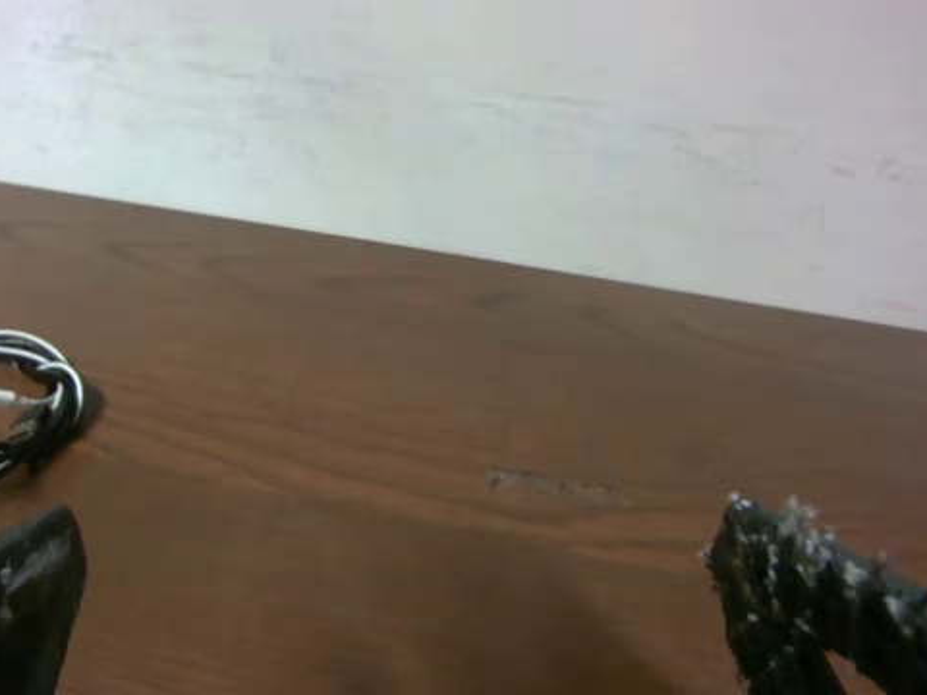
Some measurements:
how far do I still have to push forward to be even with the faint pale scuff at (547, 481)
A) 14.1 centimeters
B) 9.2 centimeters
C) 21.7 centimeters
D) 33.5 centimeters
C
left or right of the jaws: the faint pale scuff at (547, 481)
A) left
B) right
B
